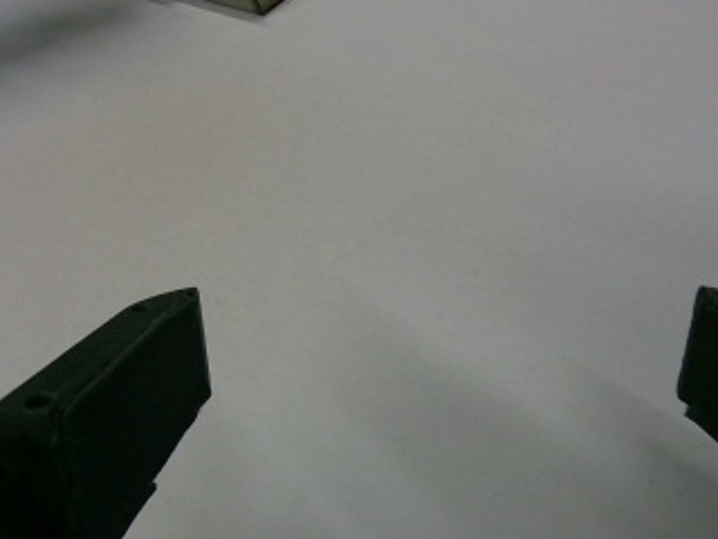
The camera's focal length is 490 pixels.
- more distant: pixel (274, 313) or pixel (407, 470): pixel (274, 313)
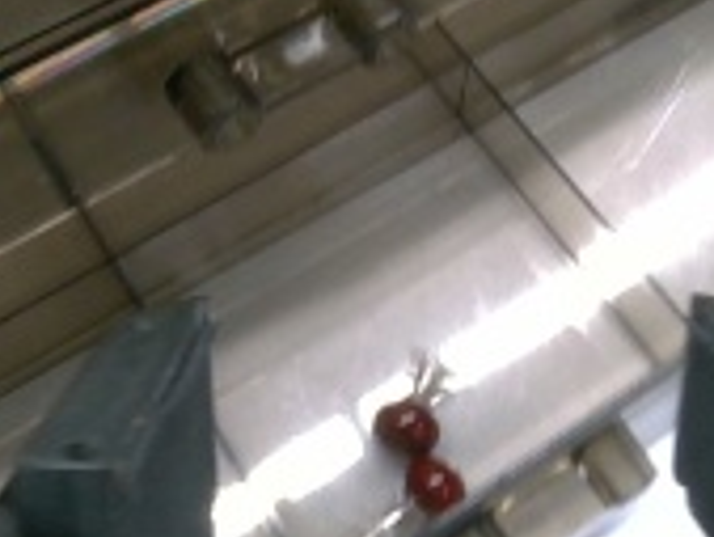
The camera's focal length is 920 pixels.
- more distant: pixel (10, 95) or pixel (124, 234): pixel (124, 234)
